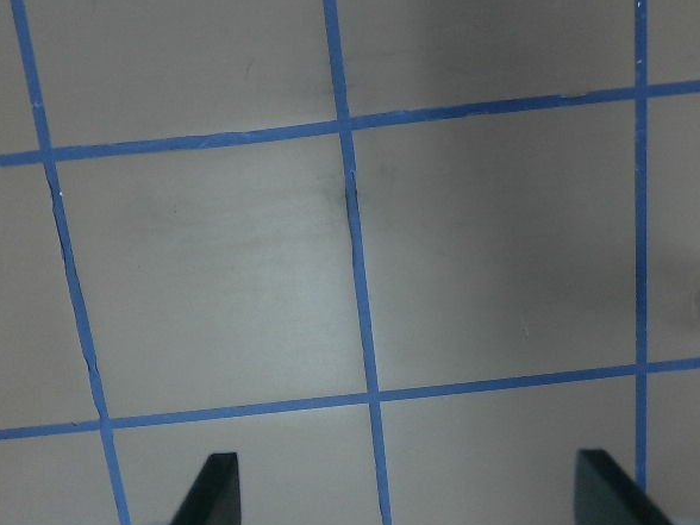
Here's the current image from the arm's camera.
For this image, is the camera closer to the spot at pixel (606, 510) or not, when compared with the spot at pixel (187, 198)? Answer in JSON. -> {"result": true}
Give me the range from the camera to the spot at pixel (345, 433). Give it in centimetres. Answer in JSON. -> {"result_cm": 49.9}
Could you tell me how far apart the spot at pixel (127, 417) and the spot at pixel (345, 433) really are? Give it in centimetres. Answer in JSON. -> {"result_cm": 19.6}
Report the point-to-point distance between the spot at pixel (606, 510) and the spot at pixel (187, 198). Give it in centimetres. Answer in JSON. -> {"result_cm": 40.0}
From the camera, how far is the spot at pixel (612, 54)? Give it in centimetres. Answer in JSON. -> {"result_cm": 43.4}
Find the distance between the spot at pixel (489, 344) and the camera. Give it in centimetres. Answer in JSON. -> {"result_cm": 48.2}
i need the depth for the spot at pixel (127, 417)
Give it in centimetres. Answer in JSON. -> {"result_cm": 49.7}
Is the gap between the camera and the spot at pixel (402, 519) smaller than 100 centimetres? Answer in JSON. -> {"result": true}
